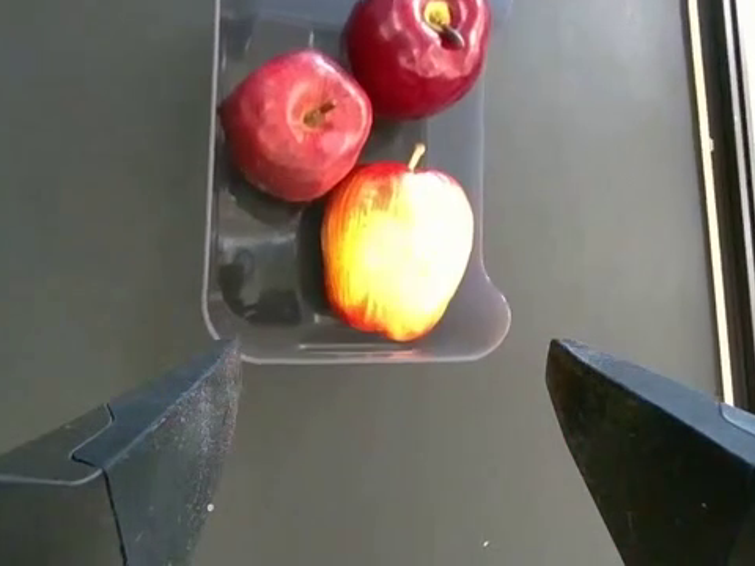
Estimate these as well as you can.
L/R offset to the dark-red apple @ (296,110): left by 38 mm
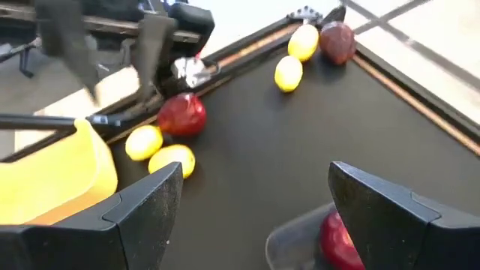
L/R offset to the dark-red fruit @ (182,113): left by 109 mm
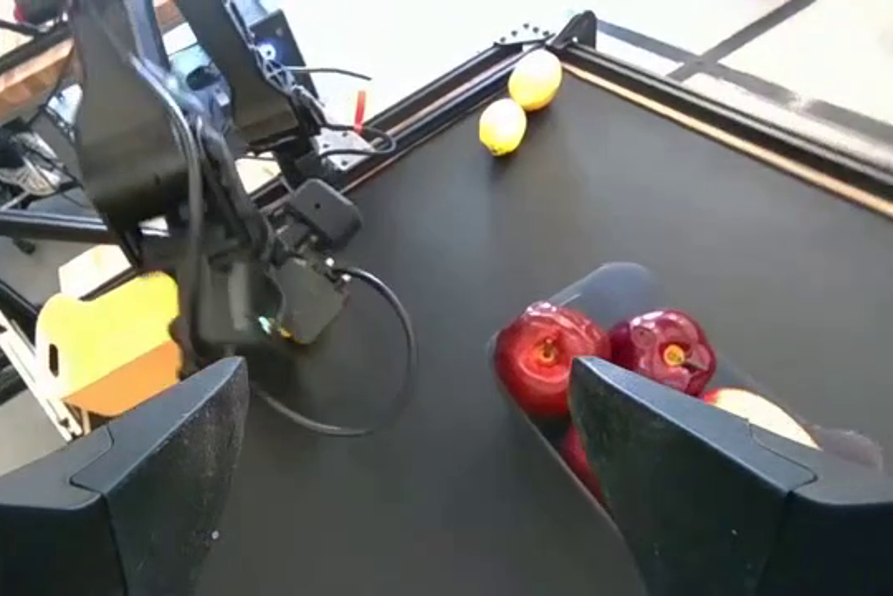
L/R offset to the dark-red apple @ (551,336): right by 103 mm
